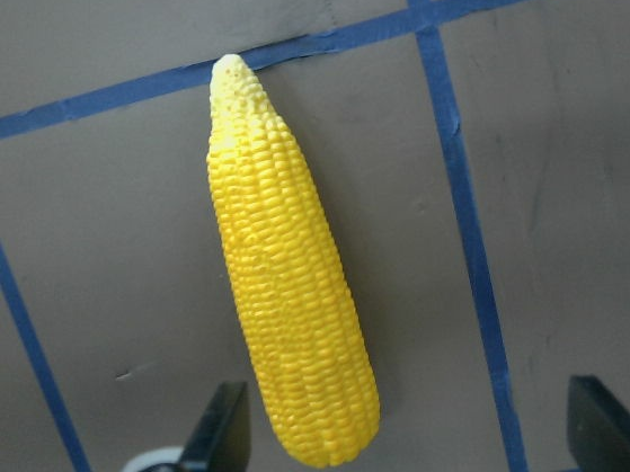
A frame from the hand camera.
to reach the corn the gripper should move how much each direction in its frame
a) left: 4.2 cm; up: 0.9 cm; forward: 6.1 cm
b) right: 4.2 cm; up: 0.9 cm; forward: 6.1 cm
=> a) left: 4.2 cm; up: 0.9 cm; forward: 6.1 cm
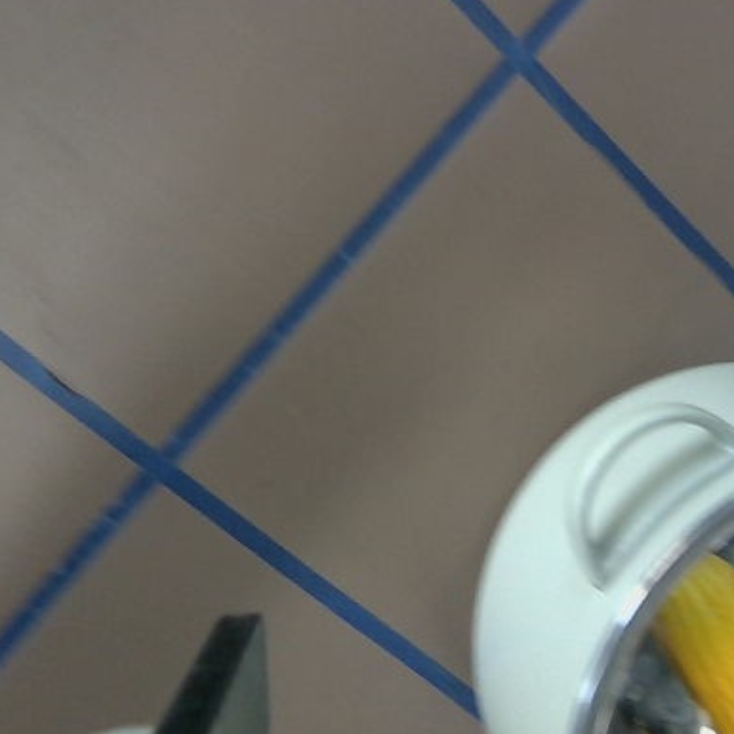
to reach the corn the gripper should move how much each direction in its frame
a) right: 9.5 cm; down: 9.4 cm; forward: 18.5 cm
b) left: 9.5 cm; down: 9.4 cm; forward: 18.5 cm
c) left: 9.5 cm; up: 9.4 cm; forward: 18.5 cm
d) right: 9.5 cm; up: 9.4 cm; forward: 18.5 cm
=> a) right: 9.5 cm; down: 9.4 cm; forward: 18.5 cm
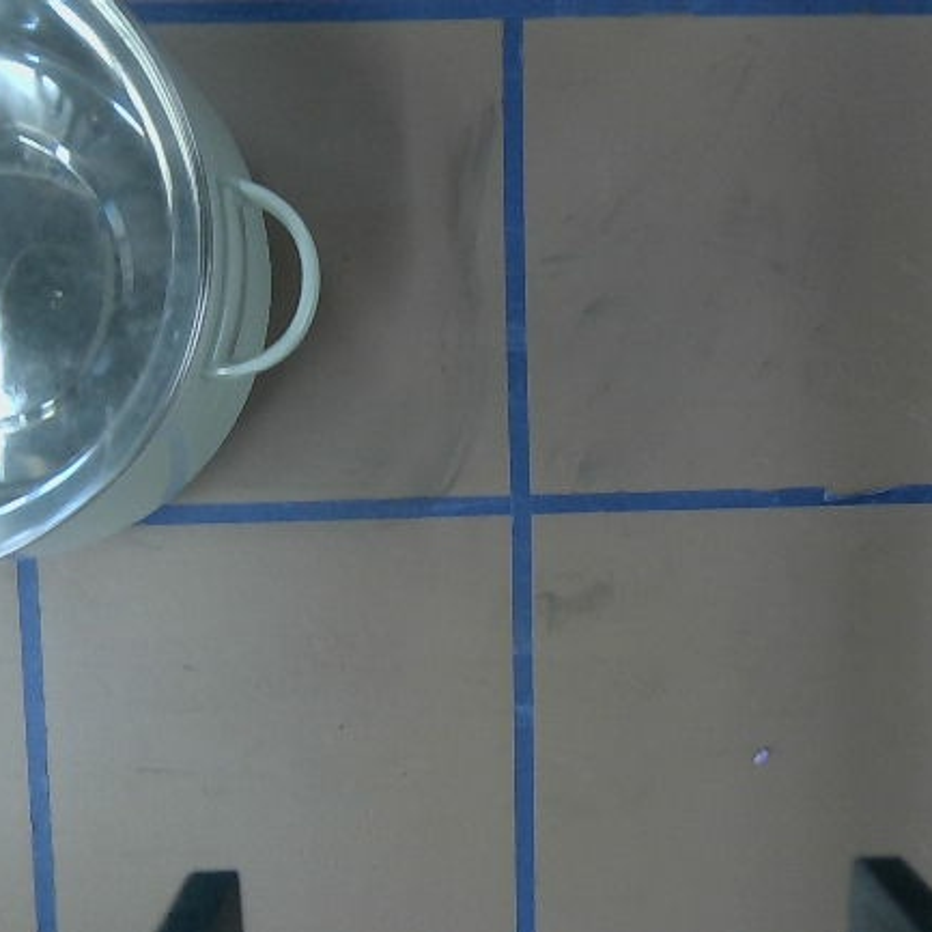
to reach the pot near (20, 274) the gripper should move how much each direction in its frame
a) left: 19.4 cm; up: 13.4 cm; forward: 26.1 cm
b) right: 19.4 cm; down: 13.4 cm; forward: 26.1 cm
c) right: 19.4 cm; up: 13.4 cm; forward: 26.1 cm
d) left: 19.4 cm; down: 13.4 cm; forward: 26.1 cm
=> a) left: 19.4 cm; up: 13.4 cm; forward: 26.1 cm
